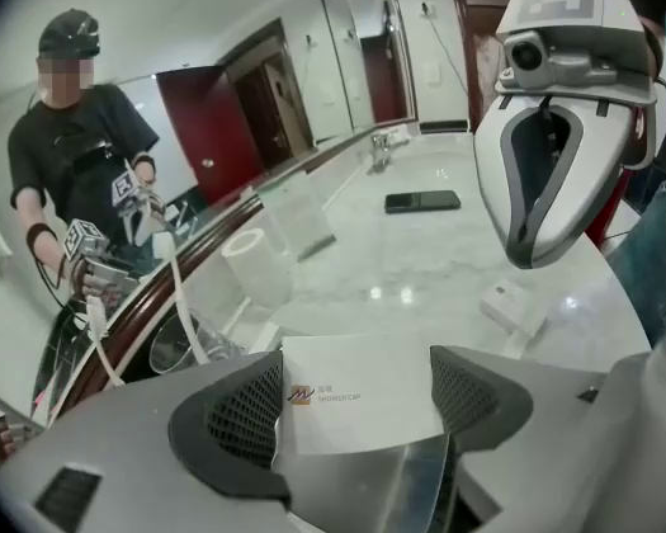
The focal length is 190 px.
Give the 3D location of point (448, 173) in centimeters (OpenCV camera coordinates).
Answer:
(36.1, -29.6, 50.0)

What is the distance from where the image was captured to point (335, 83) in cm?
105.0

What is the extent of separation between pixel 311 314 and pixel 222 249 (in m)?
0.155

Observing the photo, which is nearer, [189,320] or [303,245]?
[189,320]

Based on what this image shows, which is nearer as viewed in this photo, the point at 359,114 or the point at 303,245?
the point at 303,245

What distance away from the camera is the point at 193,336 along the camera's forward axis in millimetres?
186

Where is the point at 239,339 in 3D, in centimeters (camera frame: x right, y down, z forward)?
(-13.7, 10.6, 26.0)

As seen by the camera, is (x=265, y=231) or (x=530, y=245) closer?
(x=530, y=245)

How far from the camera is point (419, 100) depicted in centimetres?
92.8

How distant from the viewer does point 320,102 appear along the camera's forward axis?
1181 mm

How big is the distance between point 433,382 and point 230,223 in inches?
11.97

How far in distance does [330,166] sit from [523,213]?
540mm

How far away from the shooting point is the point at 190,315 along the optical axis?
0.197 meters

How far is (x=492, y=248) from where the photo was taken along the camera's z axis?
0.241 meters

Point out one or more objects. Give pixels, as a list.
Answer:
- flat white shower-cap packet (360, 359)

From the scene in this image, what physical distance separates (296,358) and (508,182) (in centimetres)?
14.3

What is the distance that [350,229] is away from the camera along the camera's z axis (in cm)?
39.3

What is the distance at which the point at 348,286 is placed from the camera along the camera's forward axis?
0.279 meters
